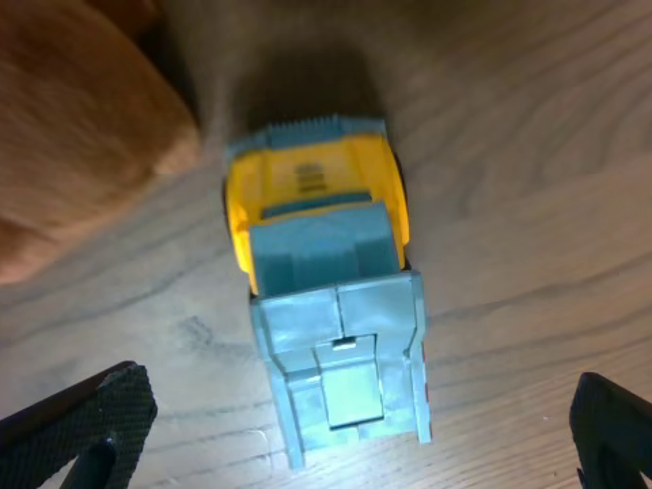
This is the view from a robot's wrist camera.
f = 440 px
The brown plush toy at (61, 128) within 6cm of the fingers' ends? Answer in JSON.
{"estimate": false}
